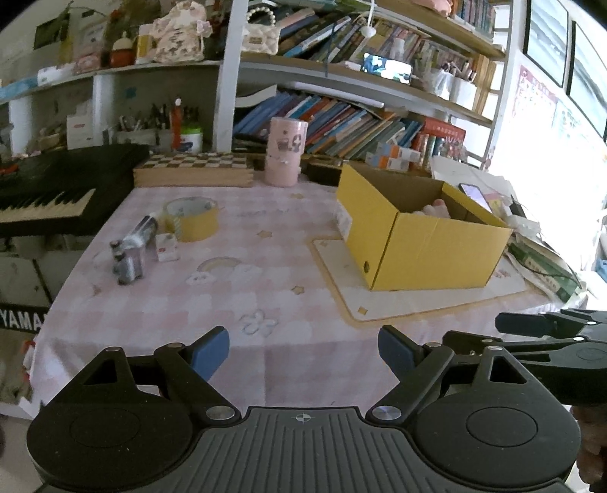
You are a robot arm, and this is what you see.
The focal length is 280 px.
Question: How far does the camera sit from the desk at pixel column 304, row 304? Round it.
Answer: 34 centimeters.

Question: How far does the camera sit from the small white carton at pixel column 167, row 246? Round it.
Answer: 37 centimeters.

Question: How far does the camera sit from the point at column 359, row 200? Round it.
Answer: 42 centimeters.

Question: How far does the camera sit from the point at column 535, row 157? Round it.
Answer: 127 centimeters.

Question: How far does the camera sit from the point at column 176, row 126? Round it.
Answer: 66 centimeters.

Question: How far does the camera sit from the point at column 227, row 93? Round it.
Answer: 62 centimeters.

